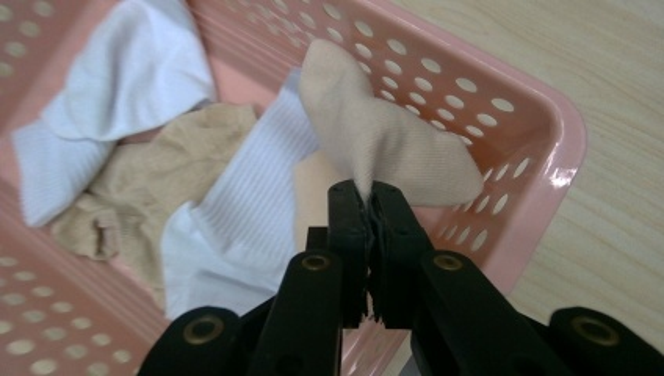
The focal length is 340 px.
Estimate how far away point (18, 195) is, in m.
0.220
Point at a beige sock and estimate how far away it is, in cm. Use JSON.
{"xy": [381, 144], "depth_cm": 11.8}
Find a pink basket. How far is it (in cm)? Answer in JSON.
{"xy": [83, 323], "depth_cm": 18.6}
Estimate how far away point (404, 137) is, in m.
0.127
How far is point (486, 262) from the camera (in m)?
0.107
